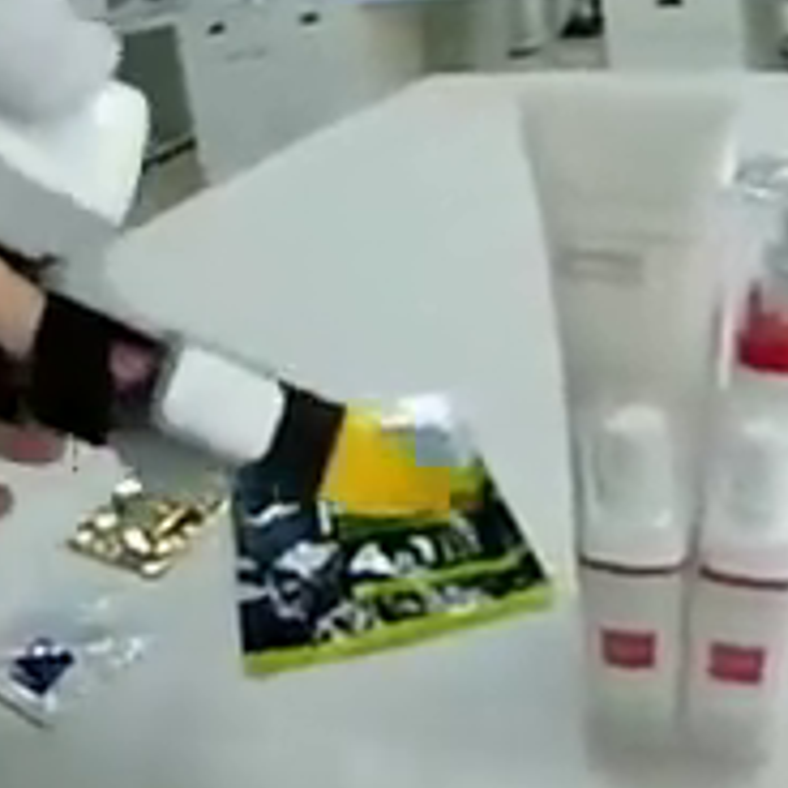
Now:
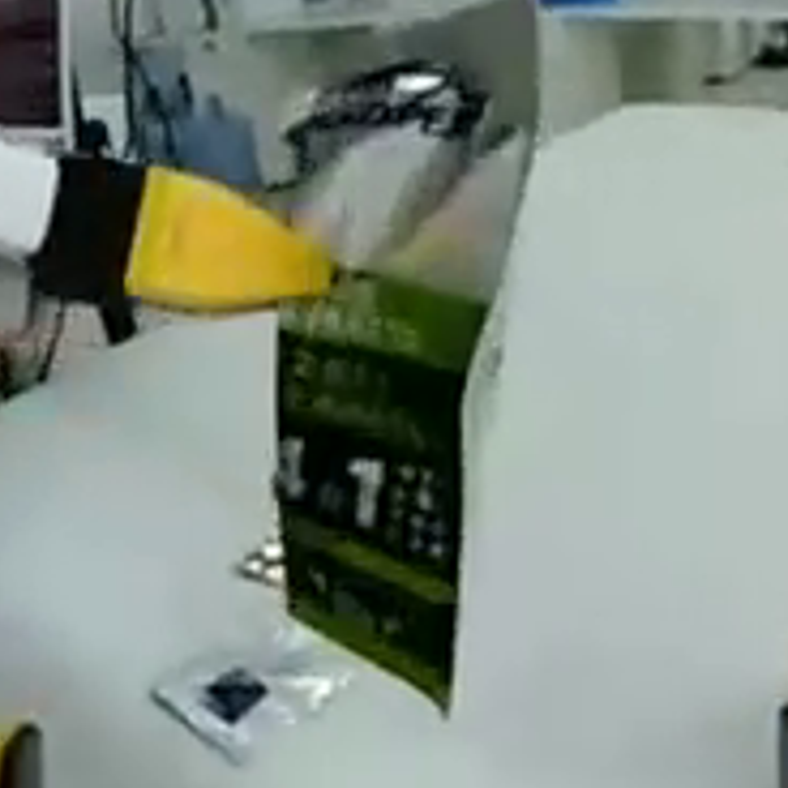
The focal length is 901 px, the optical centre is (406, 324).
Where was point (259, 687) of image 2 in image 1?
[65, 656]
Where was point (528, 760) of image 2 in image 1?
[331, 696]
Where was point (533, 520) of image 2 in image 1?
hidden
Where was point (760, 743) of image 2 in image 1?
[558, 658]
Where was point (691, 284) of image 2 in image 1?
[478, 240]
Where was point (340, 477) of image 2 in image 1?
moved
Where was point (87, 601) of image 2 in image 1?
out of view
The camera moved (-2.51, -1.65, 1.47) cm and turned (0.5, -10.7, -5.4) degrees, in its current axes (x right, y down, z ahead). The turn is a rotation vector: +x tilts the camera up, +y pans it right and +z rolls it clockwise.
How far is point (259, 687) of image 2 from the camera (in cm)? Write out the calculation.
In image 1: (65, 656)
Lens distortion: too large to triangulate
Depth by eye ≈ 32.6 cm
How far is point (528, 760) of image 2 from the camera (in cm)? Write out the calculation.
In image 1: (331, 696)
Lens distortion: too large to triangulate
Depth by eye ≈ 27.7 cm
